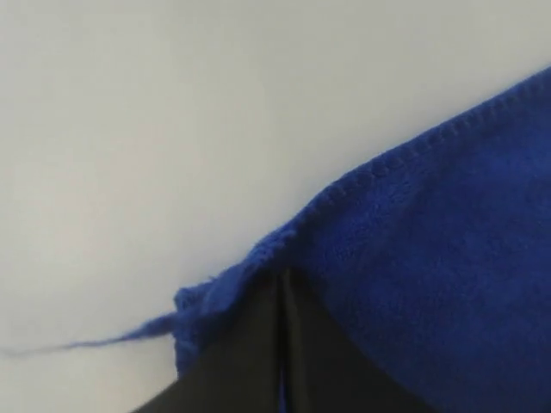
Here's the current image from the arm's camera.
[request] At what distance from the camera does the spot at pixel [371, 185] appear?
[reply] 12 cm.
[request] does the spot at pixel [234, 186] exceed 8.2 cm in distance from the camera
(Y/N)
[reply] Y.
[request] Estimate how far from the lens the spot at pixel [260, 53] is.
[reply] 13 cm.
